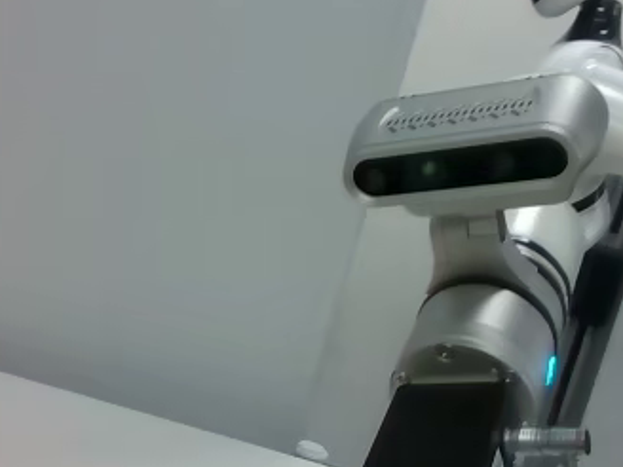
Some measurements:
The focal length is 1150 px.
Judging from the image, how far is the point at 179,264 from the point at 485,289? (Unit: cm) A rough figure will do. about 39 centimeters
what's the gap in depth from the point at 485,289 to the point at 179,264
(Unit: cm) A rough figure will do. about 35 centimeters
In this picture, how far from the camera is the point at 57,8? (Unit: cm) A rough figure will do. about 85 centimeters
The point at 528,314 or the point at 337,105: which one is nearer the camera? the point at 528,314
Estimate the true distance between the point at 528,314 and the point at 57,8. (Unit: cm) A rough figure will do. about 48 centimeters
